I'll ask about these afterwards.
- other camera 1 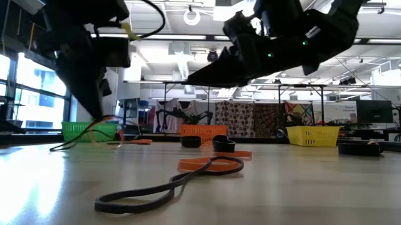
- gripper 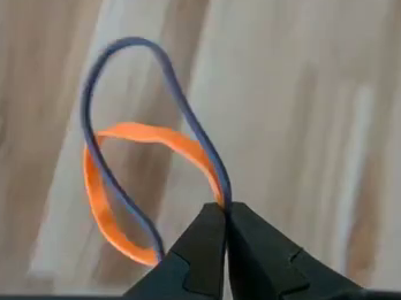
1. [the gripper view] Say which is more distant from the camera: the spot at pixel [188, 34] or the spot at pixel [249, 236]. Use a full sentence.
Of the pair the spot at pixel [188, 34] and the spot at pixel [249, 236], the one farther out is the spot at pixel [188, 34].
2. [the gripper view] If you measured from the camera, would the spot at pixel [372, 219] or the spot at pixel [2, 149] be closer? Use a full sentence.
Of the spot at pixel [372, 219] and the spot at pixel [2, 149], the camera is closer to the spot at pixel [2, 149].
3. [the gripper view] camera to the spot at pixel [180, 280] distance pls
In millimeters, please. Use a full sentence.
The z-distance from the camera to the spot at pixel [180, 280] is 61 mm.
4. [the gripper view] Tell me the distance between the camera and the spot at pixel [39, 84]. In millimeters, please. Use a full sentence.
The spot at pixel [39, 84] has a depth from the camera of 147 mm.
